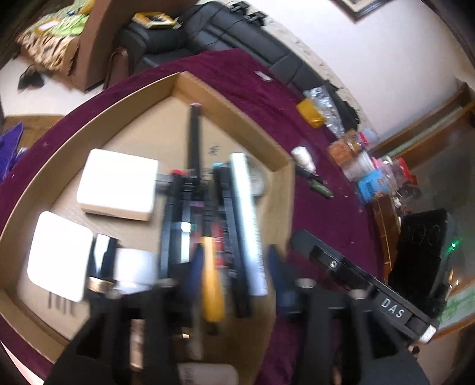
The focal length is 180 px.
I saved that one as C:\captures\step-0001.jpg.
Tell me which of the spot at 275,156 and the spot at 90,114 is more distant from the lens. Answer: the spot at 275,156
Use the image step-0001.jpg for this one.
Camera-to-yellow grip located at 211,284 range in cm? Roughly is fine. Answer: 13 cm
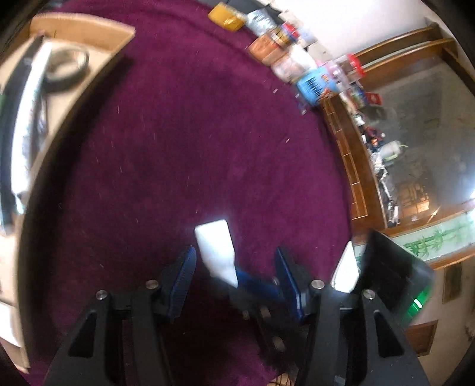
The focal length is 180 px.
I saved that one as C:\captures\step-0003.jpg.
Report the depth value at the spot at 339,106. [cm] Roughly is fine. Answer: 106 cm
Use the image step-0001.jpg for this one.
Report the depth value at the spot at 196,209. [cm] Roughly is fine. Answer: 15 cm
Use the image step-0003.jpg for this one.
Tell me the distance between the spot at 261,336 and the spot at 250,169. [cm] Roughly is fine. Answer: 18 cm
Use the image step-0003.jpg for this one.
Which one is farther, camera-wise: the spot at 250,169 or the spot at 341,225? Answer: the spot at 341,225
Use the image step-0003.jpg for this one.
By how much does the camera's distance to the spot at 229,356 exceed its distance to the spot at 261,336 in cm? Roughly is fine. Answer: 5 cm
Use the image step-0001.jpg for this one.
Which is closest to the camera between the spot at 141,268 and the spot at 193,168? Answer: the spot at 141,268
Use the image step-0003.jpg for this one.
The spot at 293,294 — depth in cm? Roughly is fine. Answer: 7 cm
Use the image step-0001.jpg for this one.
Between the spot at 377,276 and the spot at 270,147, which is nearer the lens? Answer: the spot at 270,147
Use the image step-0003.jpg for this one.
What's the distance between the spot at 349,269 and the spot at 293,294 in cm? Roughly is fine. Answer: 40 cm
